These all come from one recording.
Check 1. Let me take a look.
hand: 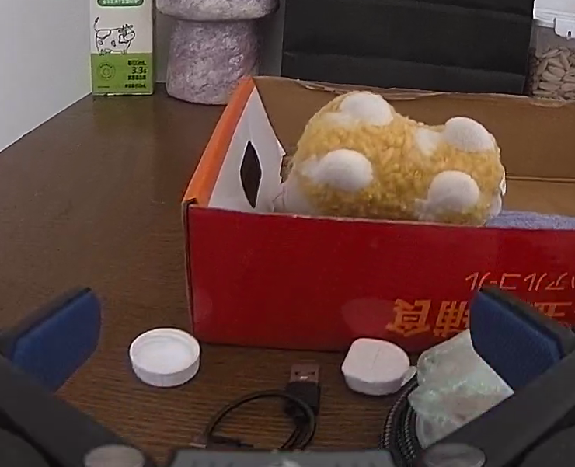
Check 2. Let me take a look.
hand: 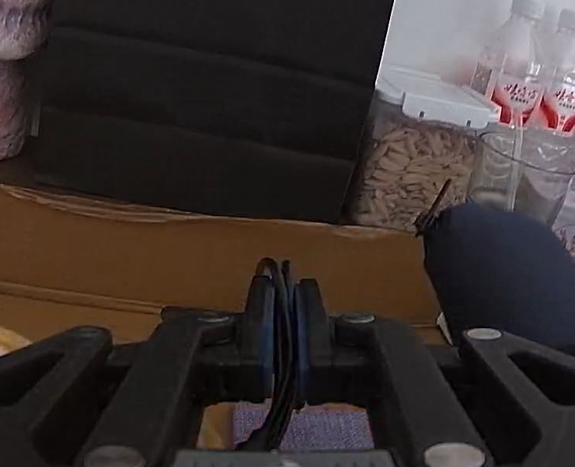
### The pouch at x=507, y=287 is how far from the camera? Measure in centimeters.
~17.0cm

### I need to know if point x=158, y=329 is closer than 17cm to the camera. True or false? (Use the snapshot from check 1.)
false

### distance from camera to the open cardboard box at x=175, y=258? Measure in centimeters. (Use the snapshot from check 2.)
~31.8cm

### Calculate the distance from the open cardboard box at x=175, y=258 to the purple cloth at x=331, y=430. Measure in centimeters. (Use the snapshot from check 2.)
~12.6cm

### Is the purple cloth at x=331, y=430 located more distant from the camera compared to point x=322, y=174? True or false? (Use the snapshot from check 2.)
false

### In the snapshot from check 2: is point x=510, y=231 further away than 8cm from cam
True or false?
true

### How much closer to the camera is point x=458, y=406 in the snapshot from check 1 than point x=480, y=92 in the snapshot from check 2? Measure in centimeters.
34.3cm

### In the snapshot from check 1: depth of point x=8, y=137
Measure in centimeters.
~77.4cm

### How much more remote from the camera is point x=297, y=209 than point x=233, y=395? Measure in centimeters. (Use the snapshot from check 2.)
~37.2cm

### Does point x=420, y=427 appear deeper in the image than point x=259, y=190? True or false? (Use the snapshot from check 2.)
false

